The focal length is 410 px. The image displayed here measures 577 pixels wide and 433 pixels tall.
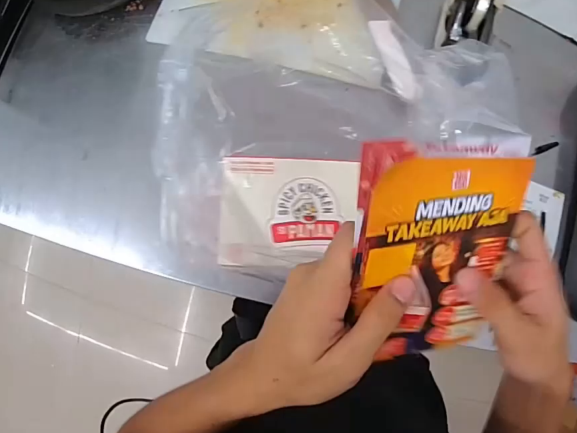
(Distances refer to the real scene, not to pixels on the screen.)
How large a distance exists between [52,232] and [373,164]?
50.6cm

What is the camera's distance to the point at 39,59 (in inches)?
21.90

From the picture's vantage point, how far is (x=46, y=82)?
1.822 ft

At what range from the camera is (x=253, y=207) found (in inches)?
15.81

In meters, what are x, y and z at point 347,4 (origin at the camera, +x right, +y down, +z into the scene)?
(0.078, -0.310, 0.534)

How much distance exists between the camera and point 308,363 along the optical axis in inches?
8.58

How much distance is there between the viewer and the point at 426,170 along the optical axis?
0.197m

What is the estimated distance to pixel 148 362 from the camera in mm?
1384

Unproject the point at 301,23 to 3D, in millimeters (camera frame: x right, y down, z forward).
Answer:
(13, -273, 532)

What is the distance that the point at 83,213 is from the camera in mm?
530

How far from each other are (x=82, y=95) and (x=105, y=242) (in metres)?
0.229

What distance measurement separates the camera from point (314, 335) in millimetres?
217

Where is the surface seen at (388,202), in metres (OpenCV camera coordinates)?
(0.050, -0.007, 0.200)

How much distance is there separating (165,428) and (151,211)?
310 mm

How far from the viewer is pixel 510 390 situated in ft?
0.948
